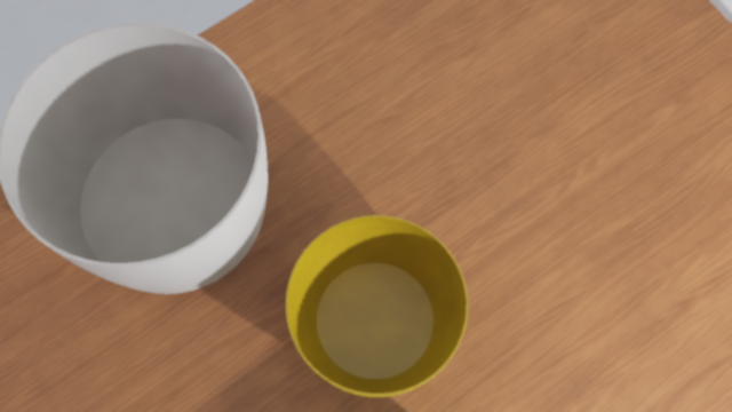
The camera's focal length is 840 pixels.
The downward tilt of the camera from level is 72°.
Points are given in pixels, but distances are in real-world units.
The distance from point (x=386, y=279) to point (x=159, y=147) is 23.6 centimetres.
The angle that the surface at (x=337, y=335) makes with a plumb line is 90°.
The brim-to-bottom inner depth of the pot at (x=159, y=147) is 14.4 centimetres.
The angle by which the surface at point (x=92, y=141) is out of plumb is 8°.
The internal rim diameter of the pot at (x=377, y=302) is 13.6 centimetres.
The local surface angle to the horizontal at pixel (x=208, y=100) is 83°.
